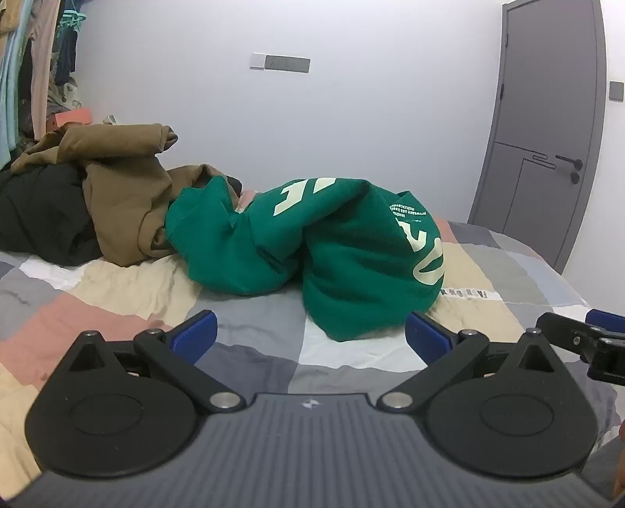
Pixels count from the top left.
nearest to cam (the spot at pixel column 500, row 102|the spot at pixel column 65, row 252)	The spot at pixel column 65, row 252
viewer distance to the spot at pixel column 519, row 215	1.45 m
the spot at pixel column 516, row 69 depth	1.33 m
viewer distance to the spot at pixel column 335, row 62	1.55 m
Euclidean distance the spot at pixel column 516, row 69 to the spot at pixel column 212, row 96	2.02 m
